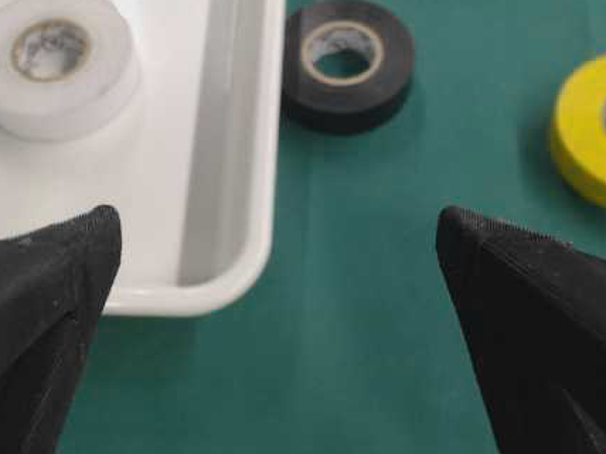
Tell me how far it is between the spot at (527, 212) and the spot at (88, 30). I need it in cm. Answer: 21.5 cm
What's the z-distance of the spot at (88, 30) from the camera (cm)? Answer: 41.3 cm
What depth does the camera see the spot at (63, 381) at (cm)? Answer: 13.7 cm
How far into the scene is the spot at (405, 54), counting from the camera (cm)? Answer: 41.1 cm
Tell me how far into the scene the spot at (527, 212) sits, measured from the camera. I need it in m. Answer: 0.393 m
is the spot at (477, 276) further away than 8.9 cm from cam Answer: yes
